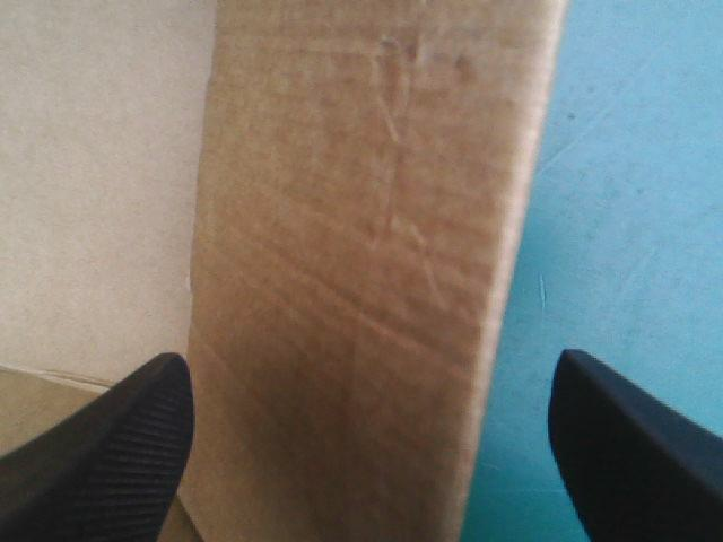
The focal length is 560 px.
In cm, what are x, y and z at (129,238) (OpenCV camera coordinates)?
(-7.9, -0.2, 19.3)

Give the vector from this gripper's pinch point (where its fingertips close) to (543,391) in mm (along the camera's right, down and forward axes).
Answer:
(60, 17, 66)

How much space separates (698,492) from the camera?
0.07m

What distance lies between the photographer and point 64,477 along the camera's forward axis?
7.4 cm

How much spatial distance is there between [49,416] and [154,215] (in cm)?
7.9

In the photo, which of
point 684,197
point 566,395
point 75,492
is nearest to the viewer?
point 75,492

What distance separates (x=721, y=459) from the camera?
0.258 feet

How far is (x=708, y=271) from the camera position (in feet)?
0.57

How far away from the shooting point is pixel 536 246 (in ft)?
0.59

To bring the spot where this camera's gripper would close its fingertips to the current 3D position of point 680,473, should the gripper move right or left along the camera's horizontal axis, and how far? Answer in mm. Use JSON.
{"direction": "right", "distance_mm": 42}

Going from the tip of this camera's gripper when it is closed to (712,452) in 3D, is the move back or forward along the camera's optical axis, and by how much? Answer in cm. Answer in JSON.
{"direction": "back", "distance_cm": 4.2}

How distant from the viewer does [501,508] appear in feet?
0.65

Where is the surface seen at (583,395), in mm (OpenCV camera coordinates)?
(42, 28, 105)

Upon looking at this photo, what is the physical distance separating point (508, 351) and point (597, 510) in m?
0.09

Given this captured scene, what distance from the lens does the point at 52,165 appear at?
19.0cm

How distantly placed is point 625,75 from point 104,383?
0.20 meters

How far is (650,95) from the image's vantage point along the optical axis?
0.550ft

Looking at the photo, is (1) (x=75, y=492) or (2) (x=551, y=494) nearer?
(1) (x=75, y=492)

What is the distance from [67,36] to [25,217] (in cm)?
6.3

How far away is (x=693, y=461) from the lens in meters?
0.08

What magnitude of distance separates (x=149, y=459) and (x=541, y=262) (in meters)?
0.13

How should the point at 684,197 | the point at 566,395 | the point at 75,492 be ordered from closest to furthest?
the point at 75,492 → the point at 566,395 → the point at 684,197

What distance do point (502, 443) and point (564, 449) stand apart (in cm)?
8.4

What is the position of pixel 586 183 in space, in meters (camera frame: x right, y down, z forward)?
(0.071, -0.019, 0.175)

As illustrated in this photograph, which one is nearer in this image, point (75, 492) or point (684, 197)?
point (75, 492)

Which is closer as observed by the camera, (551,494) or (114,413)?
(114,413)

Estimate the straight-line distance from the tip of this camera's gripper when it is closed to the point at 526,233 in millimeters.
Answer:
86
